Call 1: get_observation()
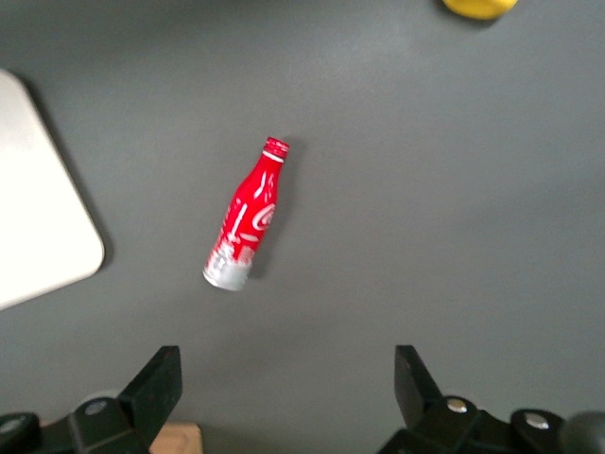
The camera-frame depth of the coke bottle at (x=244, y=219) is 41.2 centimetres.
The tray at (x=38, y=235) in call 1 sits 46.4 centimetres from the camera.
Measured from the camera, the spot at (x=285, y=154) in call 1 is 42.1 centimetres away.
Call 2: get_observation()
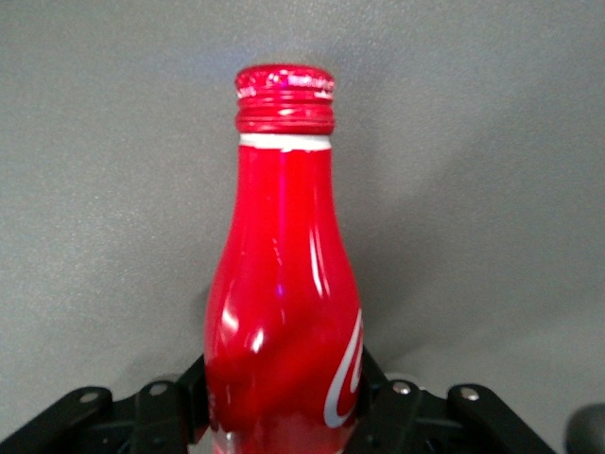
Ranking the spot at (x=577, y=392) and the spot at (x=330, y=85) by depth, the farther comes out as the spot at (x=577, y=392).
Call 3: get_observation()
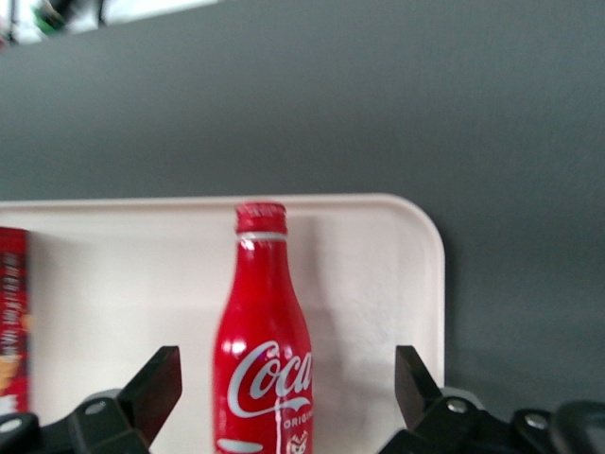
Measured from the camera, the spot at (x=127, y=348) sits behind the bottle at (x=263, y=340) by 8.4 centimetres.
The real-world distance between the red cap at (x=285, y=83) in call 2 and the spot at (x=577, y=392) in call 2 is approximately 17.4 centimetres.
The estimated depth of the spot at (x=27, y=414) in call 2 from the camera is 15.3 centimetres.
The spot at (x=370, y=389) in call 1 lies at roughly 51.3 centimetres from the camera.
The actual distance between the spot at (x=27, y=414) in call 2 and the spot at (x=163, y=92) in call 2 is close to 14.6 centimetres.
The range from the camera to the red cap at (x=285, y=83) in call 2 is 9.7 centimetres.
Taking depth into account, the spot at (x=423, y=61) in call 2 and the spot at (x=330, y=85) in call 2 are 4.3 centimetres apart.
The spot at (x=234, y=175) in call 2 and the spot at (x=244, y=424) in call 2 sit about 8.1 centimetres from each other.
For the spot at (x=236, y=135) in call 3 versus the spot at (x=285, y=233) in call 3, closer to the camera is the spot at (x=285, y=233) in call 3.
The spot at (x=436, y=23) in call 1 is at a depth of 42.0 centimetres.
